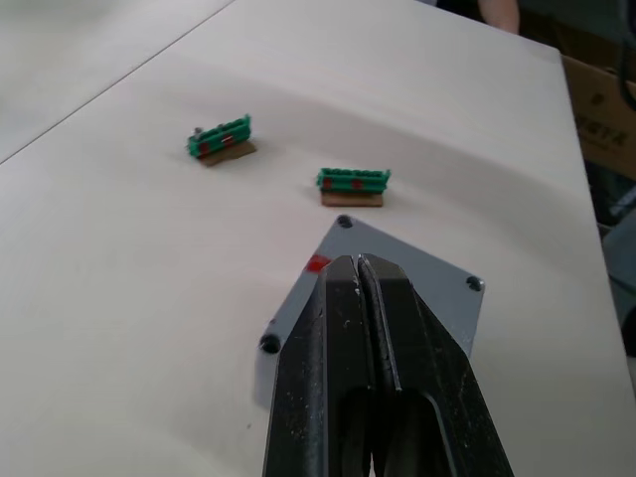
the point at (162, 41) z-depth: 35.3 centimeters
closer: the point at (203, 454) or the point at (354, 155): the point at (203, 454)
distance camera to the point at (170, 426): 16.5 centimeters
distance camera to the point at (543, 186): 32.2 centimeters
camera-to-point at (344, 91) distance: 35.4 centimeters
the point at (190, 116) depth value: 29.2 centimeters
